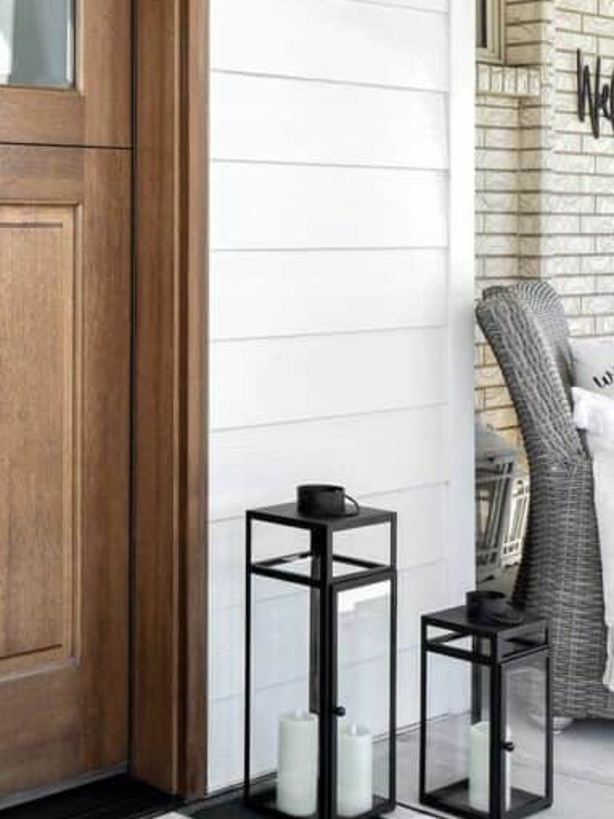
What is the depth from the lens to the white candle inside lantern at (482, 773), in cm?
282.4
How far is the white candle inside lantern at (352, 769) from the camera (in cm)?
280.3
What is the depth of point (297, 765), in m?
2.812
